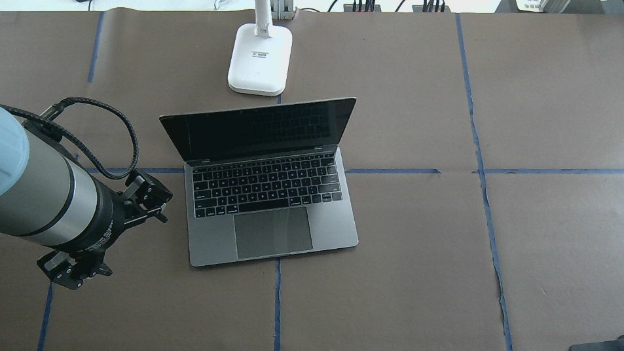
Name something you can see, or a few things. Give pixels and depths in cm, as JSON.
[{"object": "grey laptop", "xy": [226, 155], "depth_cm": 89.5}, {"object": "metal cup", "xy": [556, 1], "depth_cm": 107.5}, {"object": "white desk lamp", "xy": [259, 62], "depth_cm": 96.6}]
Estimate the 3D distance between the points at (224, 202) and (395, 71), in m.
0.47
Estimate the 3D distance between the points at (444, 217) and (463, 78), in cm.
32.9
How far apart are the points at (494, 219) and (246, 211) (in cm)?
46.7
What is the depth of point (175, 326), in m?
0.79
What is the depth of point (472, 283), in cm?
82.2
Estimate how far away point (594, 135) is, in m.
0.93
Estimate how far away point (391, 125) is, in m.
0.94
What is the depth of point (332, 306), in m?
0.80
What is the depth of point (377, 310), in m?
0.80
